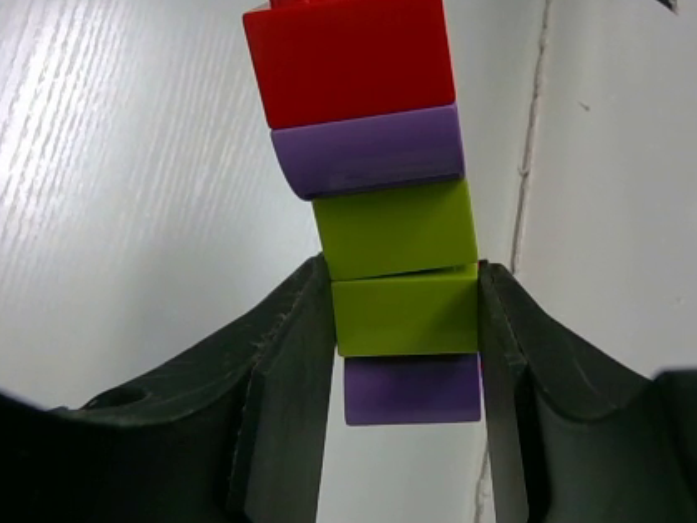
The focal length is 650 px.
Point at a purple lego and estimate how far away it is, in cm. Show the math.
Position in the image: (361, 154)
Opposite edges: (282, 166), (460, 140)
Size in the image = sqrt((460 - 282)**2 + (166 - 140)**2) = 180 px
Physical size ~ 3.1 cm
Depth = focal length * physical size / size in the image = 650 * 3.1 / 180 = 11.2 cm
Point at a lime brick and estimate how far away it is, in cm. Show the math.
Position in the image: (406, 229)
Opposite edges: (322, 242), (471, 220)
Size in the image = sqrt((471 - 322)**2 + (242 - 220)**2) = 151 px
Physical size ~ 3.0 cm
Depth = focal length * physical size / size in the image = 650 * 3.0 / 151 = 12.9 cm
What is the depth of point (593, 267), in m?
0.438
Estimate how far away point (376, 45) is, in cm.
10.3
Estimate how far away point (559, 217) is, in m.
0.429
